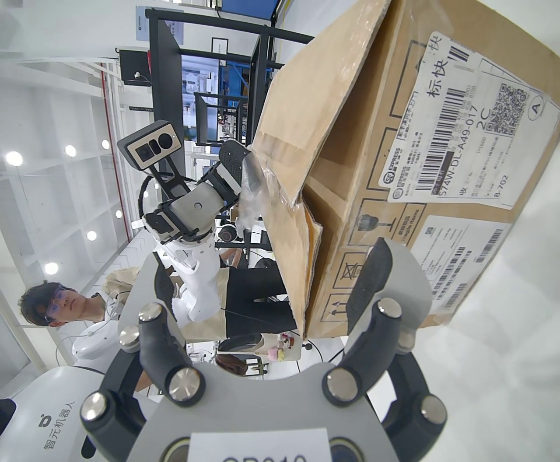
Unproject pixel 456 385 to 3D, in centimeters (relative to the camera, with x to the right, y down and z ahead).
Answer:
(18.6, 15.7, 20.5)

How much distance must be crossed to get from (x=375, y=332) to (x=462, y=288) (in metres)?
0.195

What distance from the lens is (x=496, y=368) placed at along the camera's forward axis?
0.170m

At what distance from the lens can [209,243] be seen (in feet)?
1.242

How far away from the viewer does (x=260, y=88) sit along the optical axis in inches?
27.84

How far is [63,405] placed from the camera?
1.050 ft

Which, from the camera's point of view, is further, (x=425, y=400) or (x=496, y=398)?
(x=496, y=398)

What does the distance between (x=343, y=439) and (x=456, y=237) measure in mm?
173

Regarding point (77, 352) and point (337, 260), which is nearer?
point (337, 260)

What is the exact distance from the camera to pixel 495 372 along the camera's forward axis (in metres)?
0.170

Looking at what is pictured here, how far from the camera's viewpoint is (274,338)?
4.068ft

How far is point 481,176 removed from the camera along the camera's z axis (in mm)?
134

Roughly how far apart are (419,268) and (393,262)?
0.010 meters

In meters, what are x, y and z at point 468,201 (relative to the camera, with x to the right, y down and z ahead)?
(0.136, -0.022, 0.143)

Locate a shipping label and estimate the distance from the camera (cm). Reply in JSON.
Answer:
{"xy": [472, 131], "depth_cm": 11.7}

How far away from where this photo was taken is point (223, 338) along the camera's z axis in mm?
906

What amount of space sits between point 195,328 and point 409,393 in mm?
957

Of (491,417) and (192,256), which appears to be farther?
(192,256)
